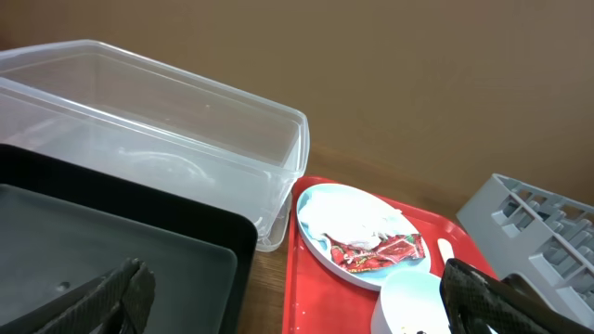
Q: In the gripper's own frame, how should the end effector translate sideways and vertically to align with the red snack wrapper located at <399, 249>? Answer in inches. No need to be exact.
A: 5 in right / 7 in down
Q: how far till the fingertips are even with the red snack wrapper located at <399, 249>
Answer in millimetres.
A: 219 mm
